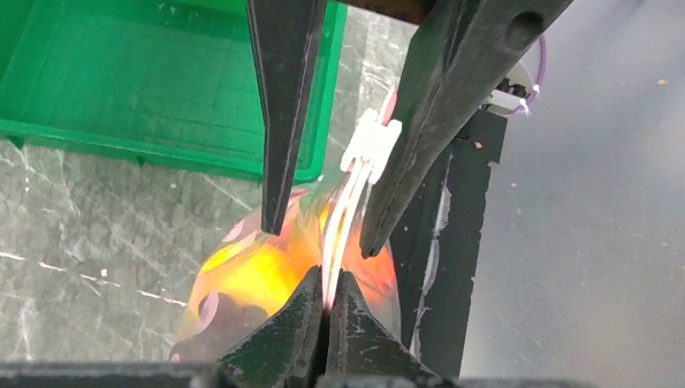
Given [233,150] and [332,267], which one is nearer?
[332,267]

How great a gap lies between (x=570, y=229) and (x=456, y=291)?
0.550ft

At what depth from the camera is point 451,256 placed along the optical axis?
1.791 feet

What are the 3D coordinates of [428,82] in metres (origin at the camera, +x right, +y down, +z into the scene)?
(0.021, -0.027, 0.122)

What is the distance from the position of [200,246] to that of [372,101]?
0.265m

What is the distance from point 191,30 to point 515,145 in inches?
16.44

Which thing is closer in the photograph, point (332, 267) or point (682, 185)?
point (332, 267)

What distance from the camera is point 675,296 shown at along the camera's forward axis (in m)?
0.569

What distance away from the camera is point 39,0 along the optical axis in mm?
596

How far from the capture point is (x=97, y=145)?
48.0 cm

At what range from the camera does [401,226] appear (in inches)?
21.83

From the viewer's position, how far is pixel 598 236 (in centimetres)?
58.2

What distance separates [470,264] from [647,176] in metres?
0.280

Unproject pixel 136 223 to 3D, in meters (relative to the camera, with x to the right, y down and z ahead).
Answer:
(-0.213, 0.031, 0.519)

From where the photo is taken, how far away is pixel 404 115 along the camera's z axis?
137 millimetres

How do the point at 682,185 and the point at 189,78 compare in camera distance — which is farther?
the point at 682,185

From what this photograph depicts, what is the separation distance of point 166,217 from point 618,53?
635mm

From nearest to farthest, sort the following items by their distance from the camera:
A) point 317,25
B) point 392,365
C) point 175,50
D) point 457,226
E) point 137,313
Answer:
1. point 392,365
2. point 317,25
3. point 137,313
4. point 457,226
5. point 175,50

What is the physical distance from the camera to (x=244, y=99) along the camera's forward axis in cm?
58.7

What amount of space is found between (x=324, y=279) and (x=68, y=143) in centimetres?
45.7

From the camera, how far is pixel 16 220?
1.653ft

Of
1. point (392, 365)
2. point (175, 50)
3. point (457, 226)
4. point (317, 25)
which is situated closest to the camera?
point (392, 365)

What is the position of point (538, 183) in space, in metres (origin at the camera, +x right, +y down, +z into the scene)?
(0.237, -0.012, 0.597)
